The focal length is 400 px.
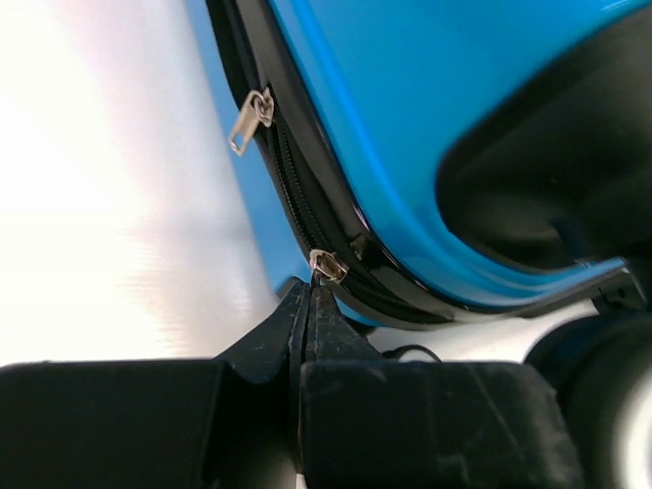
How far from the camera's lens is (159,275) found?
0.802 ft

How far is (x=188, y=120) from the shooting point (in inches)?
11.37

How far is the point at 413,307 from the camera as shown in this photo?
0.573 ft

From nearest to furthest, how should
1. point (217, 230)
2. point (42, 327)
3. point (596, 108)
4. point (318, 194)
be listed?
point (596, 108) < point (318, 194) < point (42, 327) < point (217, 230)

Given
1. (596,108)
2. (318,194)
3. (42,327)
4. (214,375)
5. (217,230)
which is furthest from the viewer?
(217,230)

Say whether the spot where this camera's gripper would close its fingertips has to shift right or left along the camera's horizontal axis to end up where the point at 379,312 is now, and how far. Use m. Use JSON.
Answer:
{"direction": "right", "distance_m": 0.029}

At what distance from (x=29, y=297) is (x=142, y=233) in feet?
0.223

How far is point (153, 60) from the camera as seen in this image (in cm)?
29.6

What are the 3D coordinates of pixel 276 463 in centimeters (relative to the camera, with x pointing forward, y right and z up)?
(6.7, -0.9, -3.6)

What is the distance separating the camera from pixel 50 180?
239 millimetres

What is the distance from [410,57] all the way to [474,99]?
24 millimetres

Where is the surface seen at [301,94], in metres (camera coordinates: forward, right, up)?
(0.148, -0.010, 0.058)

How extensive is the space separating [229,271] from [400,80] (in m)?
0.178

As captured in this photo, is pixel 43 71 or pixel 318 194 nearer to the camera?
pixel 318 194

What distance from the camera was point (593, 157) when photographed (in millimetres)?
105

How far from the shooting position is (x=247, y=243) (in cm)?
27.5

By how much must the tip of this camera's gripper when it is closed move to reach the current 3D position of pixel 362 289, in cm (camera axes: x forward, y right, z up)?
(2.4, 2.0, -0.1)

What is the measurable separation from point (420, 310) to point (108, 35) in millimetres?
297

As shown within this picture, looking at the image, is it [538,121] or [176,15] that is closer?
[538,121]

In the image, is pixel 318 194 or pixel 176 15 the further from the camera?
pixel 176 15

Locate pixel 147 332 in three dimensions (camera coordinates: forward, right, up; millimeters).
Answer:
(231, -106, -48)

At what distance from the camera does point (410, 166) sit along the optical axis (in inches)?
5.19

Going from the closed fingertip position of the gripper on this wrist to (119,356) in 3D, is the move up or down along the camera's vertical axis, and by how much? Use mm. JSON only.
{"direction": "down", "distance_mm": 43}

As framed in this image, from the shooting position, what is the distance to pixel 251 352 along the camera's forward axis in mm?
84

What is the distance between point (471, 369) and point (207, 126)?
29.6 cm

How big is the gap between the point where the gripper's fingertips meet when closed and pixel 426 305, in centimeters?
5.2

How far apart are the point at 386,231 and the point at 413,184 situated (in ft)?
0.072
